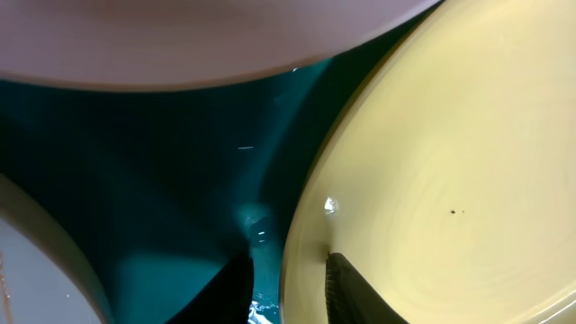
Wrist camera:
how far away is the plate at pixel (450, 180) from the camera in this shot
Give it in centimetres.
9.4 centimetres.
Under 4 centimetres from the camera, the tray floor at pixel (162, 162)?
Nope.
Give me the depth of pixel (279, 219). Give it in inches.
3.4 inches.
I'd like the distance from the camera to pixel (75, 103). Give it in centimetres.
6.9 centimetres.
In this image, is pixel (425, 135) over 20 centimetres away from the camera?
Nope.
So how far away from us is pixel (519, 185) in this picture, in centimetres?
10.2 centimetres.
